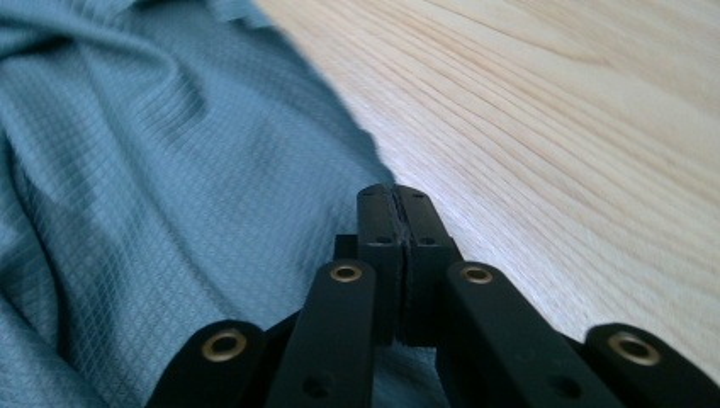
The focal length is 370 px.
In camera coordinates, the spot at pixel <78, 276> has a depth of 3.7 in.
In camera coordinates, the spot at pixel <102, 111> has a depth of 4.6 in.
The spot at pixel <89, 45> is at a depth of 5.0 in.
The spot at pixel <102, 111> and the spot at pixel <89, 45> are 1.2 in apart.
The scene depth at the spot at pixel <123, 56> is 4.9 in.
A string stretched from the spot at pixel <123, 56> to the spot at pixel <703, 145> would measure 7.8 in.
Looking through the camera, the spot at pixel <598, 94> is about 5.2 in away.
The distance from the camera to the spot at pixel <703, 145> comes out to 4.9 in.
